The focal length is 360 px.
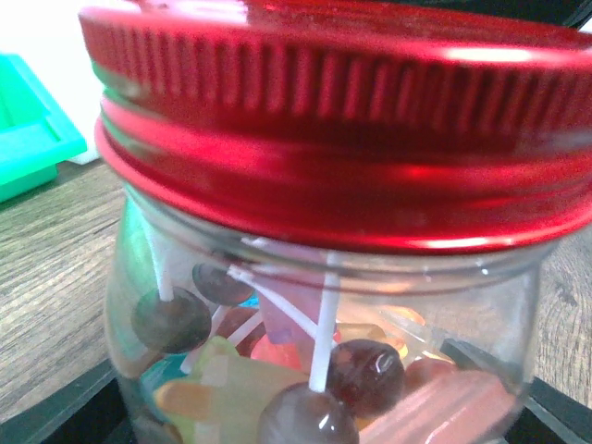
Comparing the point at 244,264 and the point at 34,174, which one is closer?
the point at 244,264

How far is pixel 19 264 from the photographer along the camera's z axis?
0.611ft

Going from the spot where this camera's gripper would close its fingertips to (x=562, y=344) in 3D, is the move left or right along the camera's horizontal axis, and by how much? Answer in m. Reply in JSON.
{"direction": "right", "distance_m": 0.129}

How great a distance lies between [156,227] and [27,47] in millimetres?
338

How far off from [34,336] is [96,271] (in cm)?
4.2

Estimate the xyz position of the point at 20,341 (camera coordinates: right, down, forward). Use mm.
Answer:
(-116, 49, 150)

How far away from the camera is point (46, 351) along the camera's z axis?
5.77 inches

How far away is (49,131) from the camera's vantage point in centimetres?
22.7

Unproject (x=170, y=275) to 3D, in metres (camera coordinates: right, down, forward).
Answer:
(-0.046, 0.018, 0.130)

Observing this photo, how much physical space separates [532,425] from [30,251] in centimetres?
23.0

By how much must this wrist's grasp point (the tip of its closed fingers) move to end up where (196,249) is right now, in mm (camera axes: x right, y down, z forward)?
(-40, -26, 42)

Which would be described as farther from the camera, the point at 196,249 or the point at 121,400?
the point at 196,249

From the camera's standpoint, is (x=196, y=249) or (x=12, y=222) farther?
(x=12, y=222)

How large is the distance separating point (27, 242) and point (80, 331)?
81 millimetres

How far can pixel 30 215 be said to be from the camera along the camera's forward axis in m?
0.222

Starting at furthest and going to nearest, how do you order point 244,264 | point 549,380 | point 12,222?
point 12,222, point 549,380, point 244,264

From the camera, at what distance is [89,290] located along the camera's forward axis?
17.6 centimetres

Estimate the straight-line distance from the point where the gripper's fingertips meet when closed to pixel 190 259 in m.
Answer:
0.061

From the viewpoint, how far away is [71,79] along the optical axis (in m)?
0.356

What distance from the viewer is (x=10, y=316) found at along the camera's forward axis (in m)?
0.159

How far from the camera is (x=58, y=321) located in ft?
0.524

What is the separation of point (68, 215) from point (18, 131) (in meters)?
0.055

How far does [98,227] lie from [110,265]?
0.040m

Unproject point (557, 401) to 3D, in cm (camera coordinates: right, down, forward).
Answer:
(4.2, 2.9, 5.9)

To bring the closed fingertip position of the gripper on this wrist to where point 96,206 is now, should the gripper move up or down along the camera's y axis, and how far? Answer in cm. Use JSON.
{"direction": "up", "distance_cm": 4.7}

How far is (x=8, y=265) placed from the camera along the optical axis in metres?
0.185

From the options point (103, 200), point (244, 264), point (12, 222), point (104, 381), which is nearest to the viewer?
point (104, 381)
